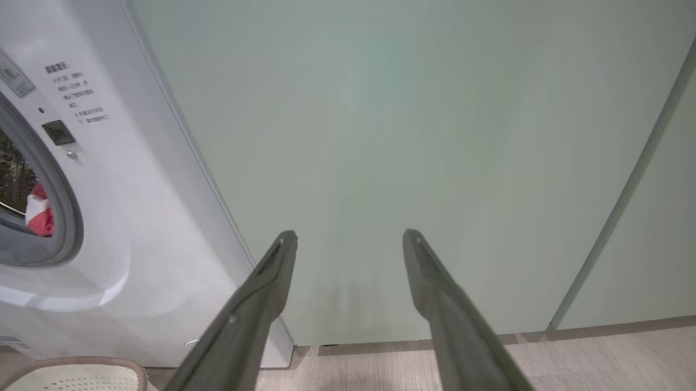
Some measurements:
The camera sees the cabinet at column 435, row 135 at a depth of 0.235 m.
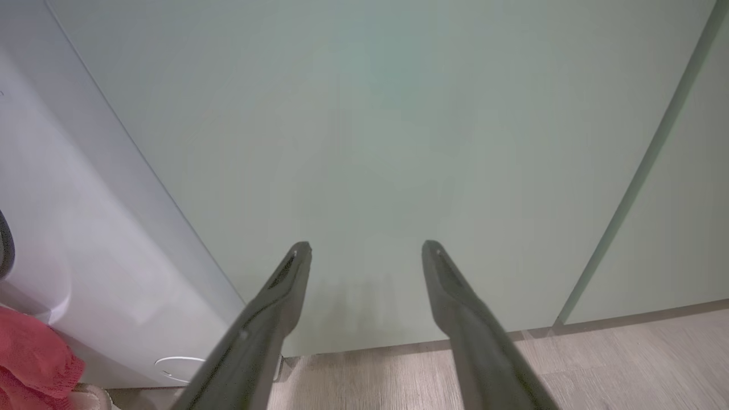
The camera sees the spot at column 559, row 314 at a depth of 0.407 m.
